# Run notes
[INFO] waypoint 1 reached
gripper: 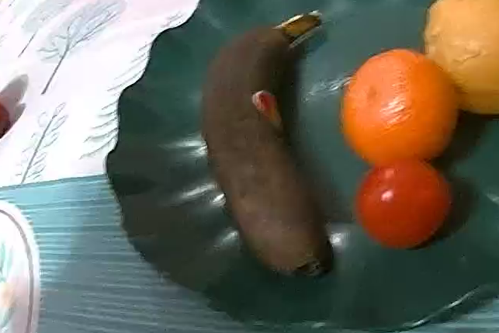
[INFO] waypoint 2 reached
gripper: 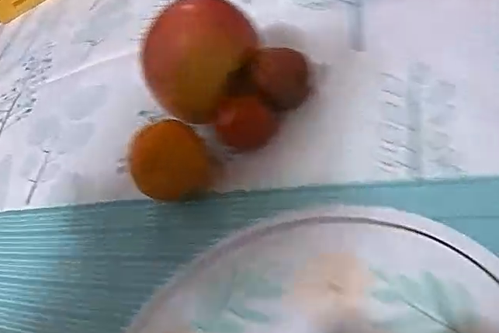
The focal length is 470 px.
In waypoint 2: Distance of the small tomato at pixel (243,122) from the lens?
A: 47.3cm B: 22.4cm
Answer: B: 22.4cm
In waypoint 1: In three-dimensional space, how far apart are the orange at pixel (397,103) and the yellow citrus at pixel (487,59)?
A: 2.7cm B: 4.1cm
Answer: B: 4.1cm
